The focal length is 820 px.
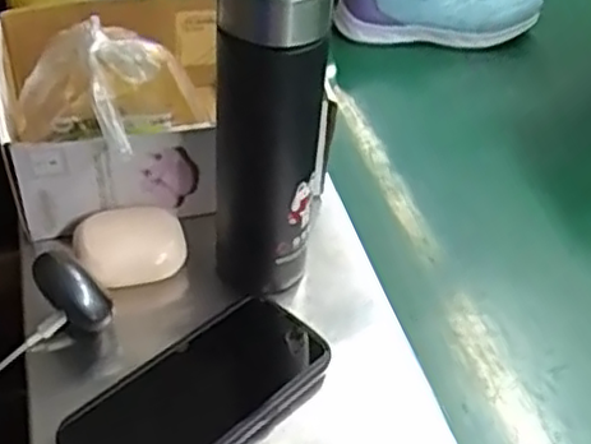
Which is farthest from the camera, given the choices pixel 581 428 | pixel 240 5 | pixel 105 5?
pixel 105 5

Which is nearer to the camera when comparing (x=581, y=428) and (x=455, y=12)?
(x=581, y=428)

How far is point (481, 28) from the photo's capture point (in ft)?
2.737

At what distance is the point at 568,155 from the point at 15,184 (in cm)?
46.9

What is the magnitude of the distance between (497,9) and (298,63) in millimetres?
458

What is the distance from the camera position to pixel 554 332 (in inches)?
22.95

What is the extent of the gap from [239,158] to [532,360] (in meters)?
0.248

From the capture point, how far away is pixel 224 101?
48.8 cm

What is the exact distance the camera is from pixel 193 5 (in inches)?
27.00

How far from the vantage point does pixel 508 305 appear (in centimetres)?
60.1

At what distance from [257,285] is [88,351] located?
0.119m

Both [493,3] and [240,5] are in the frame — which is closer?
[240,5]

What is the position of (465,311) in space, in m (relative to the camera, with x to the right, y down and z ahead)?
(0.124, 0.066, 0.591)

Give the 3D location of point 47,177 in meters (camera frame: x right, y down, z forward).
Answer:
(-0.164, -0.029, 0.551)

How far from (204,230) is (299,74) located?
19.6cm

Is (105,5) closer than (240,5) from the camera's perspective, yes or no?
No

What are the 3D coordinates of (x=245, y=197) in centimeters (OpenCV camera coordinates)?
(-3.2, -1.6, 52.3)

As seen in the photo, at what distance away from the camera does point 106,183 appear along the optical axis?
0.562 metres

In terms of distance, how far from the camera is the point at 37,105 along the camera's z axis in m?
0.584

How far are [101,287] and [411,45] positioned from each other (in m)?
0.470

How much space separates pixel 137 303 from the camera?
568 mm

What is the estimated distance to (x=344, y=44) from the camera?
853 mm

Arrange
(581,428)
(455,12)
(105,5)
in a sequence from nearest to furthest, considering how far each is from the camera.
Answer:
(581,428) → (105,5) → (455,12)
